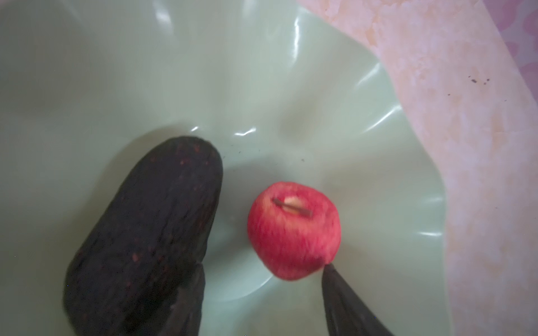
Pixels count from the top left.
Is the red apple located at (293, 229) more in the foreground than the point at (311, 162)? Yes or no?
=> yes
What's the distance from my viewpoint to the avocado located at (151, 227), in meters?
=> roughly 0.079 m
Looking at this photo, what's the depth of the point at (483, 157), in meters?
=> roughly 0.221 m
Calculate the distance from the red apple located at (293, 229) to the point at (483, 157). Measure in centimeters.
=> roughly 27.8 cm
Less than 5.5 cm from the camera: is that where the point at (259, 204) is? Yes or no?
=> no
